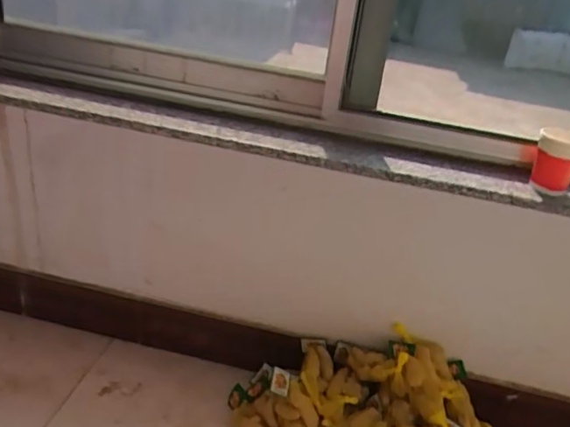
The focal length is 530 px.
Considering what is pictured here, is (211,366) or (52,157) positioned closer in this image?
(52,157)

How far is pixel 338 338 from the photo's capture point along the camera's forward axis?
1.180 meters

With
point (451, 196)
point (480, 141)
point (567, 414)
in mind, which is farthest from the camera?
point (567, 414)

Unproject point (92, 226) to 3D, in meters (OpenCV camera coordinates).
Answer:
(-0.414, 0.027, 1.157)

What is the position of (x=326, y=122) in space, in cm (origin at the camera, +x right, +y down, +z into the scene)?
(7.7, -17.2, 99.3)

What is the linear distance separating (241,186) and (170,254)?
0.929 ft

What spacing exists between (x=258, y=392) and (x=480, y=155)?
2.142ft

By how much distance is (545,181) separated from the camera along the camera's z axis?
34.47 inches

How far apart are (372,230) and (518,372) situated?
0.486 metres

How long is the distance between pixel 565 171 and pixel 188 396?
87.4cm

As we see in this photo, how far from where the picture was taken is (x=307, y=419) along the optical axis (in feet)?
3.399

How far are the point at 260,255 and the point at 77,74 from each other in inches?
20.03

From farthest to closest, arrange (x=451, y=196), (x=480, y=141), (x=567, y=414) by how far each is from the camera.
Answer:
(x=567, y=414) > (x=480, y=141) > (x=451, y=196)

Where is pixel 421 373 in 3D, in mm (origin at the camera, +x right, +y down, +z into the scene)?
(273, 319, 1051)

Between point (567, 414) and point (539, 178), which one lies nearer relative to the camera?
point (539, 178)

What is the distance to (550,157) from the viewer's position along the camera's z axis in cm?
87.1

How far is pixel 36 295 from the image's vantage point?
1279mm

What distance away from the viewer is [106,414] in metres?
1.113

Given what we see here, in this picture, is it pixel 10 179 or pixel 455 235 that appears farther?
pixel 10 179

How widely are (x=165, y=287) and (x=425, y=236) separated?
594 millimetres

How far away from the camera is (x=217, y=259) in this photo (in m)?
1.134

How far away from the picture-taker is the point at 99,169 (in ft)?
3.438

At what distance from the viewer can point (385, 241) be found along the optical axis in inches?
38.83
